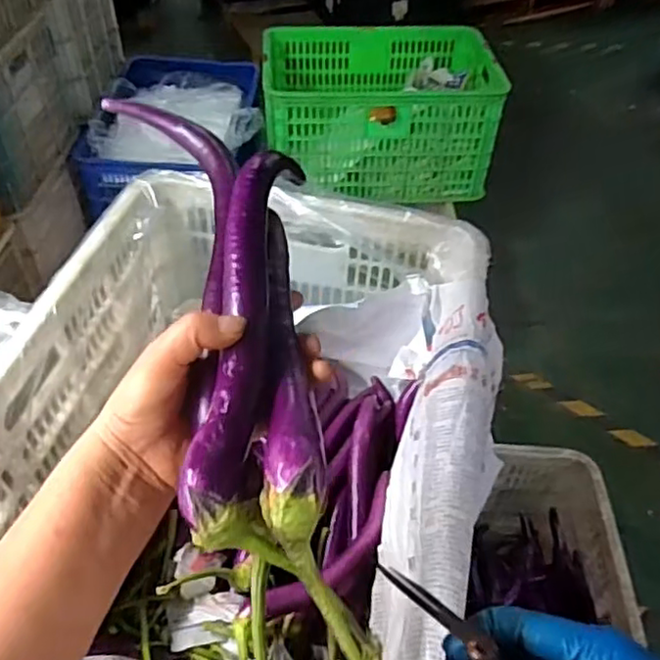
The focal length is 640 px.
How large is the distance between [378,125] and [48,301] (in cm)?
115.6

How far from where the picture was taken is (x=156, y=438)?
33.6 centimetres

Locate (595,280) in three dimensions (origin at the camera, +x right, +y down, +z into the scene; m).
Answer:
(0.886, -0.165, 2.144)

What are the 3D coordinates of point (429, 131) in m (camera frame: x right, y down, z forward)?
(0.250, -0.499, 1.619)

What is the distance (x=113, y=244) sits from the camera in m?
0.716

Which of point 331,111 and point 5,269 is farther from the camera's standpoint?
point 331,111

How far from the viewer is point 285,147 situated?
1.607 m

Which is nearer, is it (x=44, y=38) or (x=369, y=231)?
(x=369, y=231)

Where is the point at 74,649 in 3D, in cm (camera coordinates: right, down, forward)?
(-12.0, 15.1, 30.3)

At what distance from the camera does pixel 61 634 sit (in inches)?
11.64

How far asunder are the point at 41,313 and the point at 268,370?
0.366 meters

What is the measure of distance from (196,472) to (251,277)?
115 millimetres

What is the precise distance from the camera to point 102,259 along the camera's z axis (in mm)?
691

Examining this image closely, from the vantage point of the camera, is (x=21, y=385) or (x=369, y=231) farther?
(x=369, y=231)

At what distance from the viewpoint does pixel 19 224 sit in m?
1.458

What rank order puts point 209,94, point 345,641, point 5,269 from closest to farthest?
point 345,641 < point 5,269 < point 209,94

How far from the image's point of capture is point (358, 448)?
0.762 m

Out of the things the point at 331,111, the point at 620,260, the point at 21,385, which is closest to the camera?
the point at 21,385

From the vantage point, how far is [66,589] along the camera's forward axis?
0.979 feet

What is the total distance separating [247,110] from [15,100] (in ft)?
1.943

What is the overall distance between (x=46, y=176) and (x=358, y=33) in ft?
3.125

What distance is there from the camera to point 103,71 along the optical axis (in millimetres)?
1827

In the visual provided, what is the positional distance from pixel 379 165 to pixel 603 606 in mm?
1130
